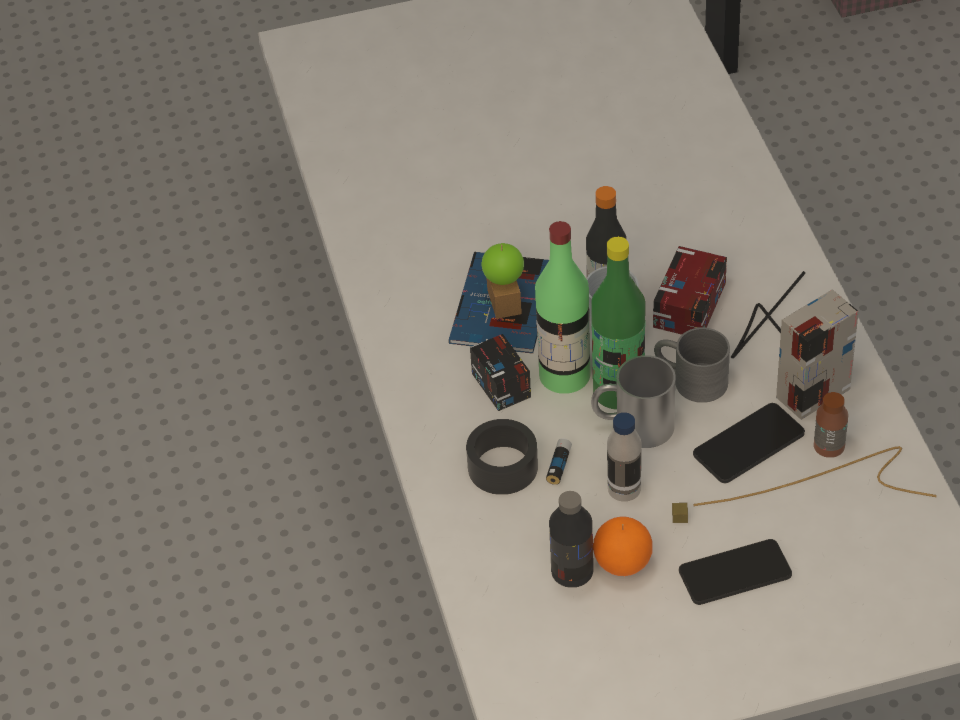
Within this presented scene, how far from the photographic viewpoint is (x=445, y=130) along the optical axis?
3.704 meters

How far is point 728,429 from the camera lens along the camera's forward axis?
323.1 cm

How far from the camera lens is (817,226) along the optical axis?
4.362m

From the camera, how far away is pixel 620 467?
310.8 cm

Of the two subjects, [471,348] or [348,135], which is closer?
[471,348]

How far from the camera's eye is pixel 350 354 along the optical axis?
4.196 metres

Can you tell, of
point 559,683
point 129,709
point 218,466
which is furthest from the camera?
point 218,466

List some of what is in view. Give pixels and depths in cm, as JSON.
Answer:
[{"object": "bottle", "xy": [831, 426], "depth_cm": 314.7}, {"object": "block", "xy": [680, 512], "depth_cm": 311.7}]

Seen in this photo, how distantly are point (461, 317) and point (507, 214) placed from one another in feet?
0.791

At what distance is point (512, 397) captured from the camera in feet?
10.760

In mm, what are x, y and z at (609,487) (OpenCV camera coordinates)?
(182, 179, 3160)

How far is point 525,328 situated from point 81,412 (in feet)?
3.628

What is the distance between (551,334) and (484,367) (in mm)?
118

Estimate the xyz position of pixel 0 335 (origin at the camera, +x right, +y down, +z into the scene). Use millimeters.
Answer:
(-910, -46, 4274)

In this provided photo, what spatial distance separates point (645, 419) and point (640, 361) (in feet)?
0.284

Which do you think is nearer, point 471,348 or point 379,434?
point 471,348

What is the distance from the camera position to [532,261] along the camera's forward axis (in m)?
3.476

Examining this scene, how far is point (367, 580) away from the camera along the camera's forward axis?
3841 mm
